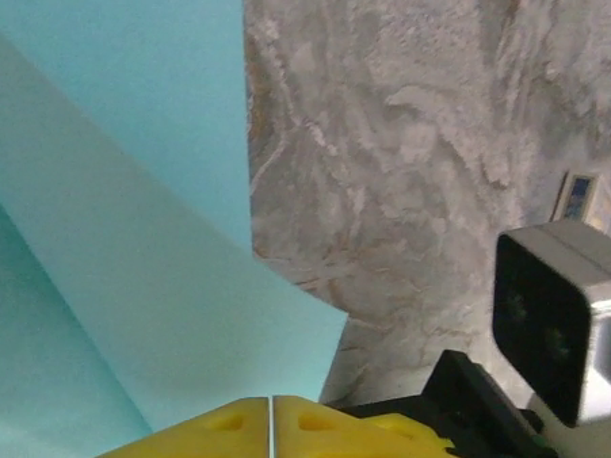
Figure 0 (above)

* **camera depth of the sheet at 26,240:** 9 cm
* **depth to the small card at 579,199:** 32 cm
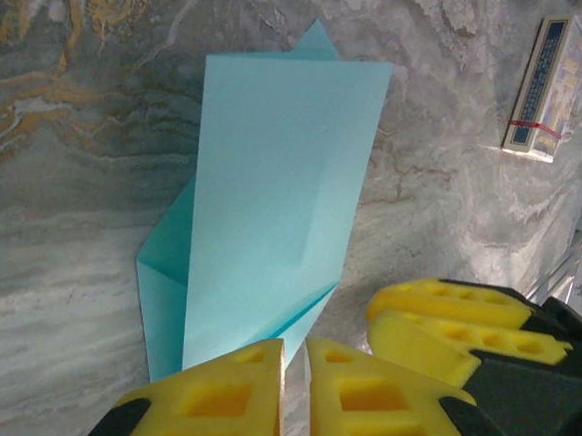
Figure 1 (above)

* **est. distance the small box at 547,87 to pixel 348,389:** 27 cm
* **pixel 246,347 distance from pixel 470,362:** 8 cm
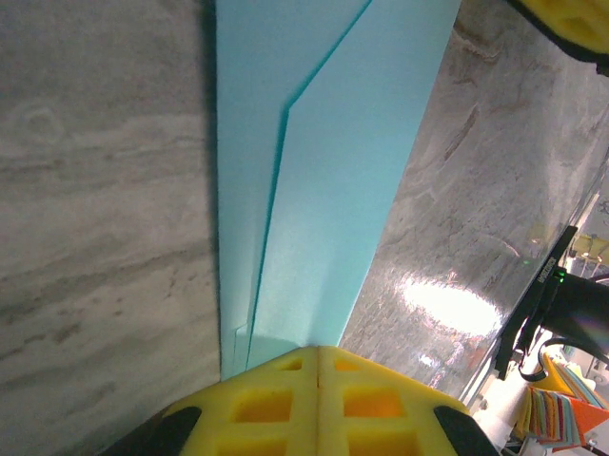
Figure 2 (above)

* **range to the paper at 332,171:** 8 cm
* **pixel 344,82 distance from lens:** 7 cm
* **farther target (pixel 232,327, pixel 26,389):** pixel 232,327
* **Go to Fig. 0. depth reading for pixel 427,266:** 22 cm
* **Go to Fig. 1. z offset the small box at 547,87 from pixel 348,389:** 18 cm
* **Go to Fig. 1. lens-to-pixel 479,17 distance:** 20 cm
